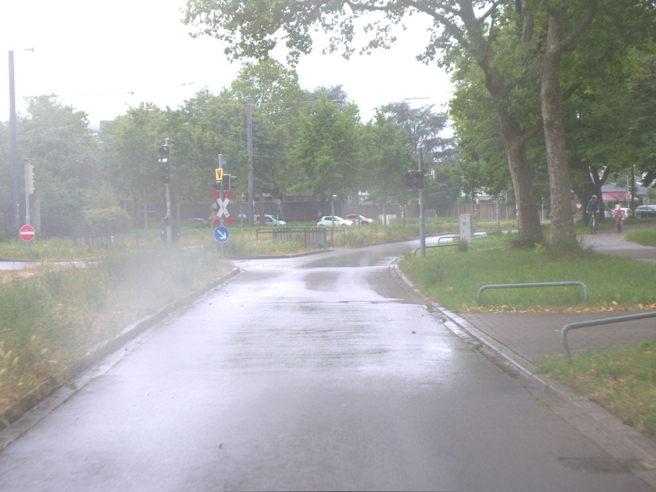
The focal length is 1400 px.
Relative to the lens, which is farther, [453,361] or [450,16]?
[450,16]

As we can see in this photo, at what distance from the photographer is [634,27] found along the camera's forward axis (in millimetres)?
37680

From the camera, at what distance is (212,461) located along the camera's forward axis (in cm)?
889

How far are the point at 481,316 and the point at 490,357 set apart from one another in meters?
5.49

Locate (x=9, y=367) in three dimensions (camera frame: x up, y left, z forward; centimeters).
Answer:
(-88, 232, 1026)

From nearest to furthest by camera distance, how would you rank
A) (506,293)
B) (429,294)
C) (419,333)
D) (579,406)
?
(579,406) < (419,333) < (506,293) < (429,294)

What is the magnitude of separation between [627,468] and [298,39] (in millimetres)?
29180

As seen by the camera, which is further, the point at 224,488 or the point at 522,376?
the point at 522,376

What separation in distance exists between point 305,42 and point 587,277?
14183 millimetres

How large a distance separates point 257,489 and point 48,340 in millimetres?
4574

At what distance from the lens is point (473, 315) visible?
812 inches

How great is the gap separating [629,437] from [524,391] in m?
2.73

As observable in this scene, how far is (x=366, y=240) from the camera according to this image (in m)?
66.7

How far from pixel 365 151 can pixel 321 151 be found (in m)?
2.40

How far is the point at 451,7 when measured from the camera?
36.3m

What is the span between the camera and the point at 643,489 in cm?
802

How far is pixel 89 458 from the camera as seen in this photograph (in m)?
8.87

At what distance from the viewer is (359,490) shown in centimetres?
802

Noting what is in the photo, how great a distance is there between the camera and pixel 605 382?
1227 centimetres

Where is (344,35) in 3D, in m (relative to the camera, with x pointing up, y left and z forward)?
(5.89, -0.45, 39.49)

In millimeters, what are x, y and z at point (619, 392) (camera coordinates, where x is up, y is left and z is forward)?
(-1195, -2391, 11530)

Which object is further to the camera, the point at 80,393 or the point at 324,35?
the point at 324,35

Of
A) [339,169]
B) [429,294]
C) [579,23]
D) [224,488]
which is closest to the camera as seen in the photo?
[224,488]
